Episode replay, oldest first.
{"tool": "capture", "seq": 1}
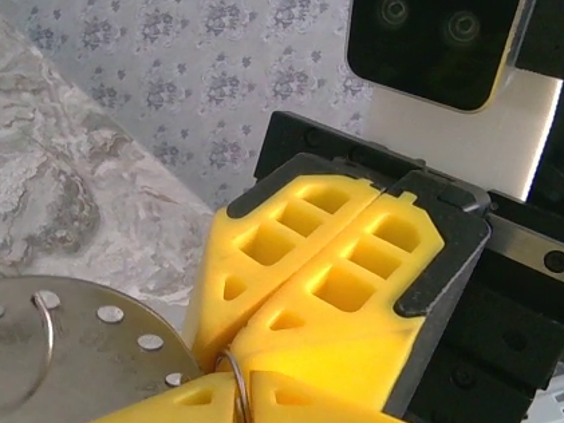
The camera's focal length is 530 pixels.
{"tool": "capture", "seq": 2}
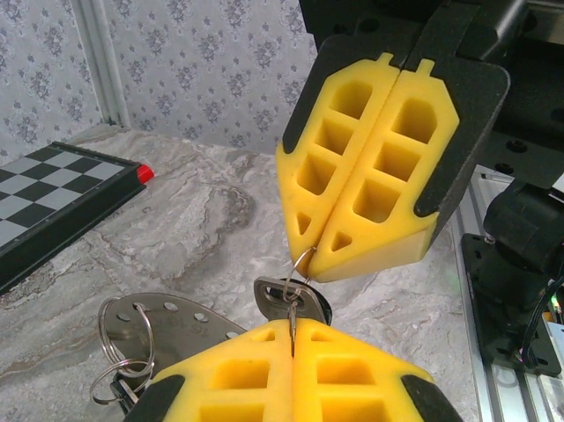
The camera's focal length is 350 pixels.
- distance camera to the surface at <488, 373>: 33.0 centimeters
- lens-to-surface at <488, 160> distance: 13.3 centimeters
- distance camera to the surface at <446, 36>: 8.8 centimeters
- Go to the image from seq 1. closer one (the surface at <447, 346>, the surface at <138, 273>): the surface at <447, 346>
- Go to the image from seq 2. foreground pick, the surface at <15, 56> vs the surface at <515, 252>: the surface at <515, 252>
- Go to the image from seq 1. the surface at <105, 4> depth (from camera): 65.7 centimeters
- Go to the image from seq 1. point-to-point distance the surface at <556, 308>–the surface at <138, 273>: 39.7 centimeters
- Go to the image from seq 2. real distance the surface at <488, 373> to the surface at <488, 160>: 29.0 centimeters
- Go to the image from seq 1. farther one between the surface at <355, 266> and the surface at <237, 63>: the surface at <237, 63>
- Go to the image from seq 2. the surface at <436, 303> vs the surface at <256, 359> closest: the surface at <256, 359>
